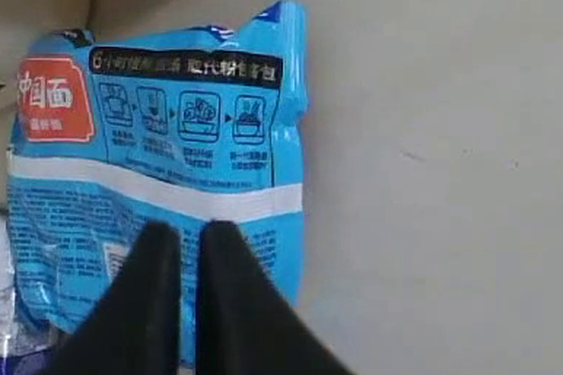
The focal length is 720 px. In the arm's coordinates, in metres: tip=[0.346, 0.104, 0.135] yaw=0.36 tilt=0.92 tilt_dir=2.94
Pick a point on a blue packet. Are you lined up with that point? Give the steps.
Blue packet: pixel (156, 155)
Going straight down, the gripper lands at: (536, 220)
Gap right in the image ≈ -0.115 m
Gap up in the image ≈ 0.017 m
Image right, in the arm's axes = (cos(yaw), sin(yaw)) = (cos(0.36), sin(0.36)) = (0.936, 0.352)
Image up, in the arm's axes = (-sin(yaw), cos(yaw)) = (-0.352, 0.936)
Move = gap right × image right + gap up × image up = -0.115 × (0.936, 0.352) + 0.017 × (-0.352, 0.936) = (-0.114, -0.025) m
Target = tip + move = (0.346, 0.104) + (-0.114, -0.025) = (0.232, 0.079) m
Length of the move = √((-0.114)² + (-0.025)²) = 0.117 m
Lined up (within 0.02 m)? 0.117 ≥ 0.02, so no
